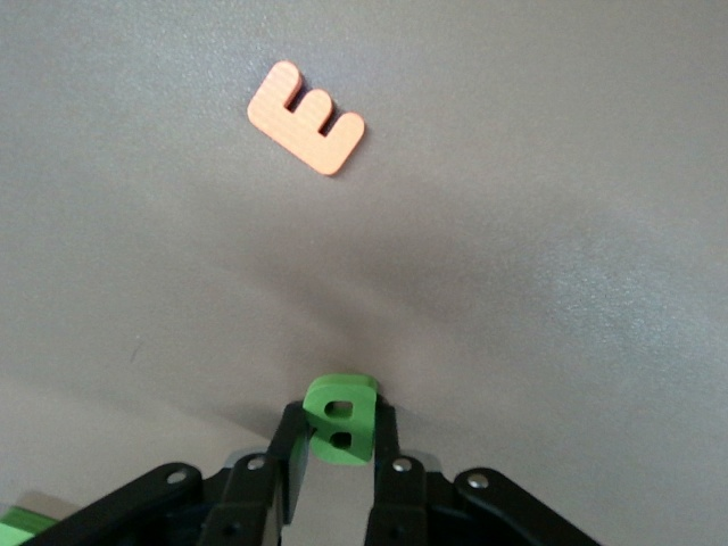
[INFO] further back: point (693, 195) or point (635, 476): point (635, 476)
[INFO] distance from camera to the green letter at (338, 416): 15.4 cm
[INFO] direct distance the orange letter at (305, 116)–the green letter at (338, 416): 9.9 cm
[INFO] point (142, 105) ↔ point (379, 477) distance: 12.9 cm
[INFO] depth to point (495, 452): 16.5 cm
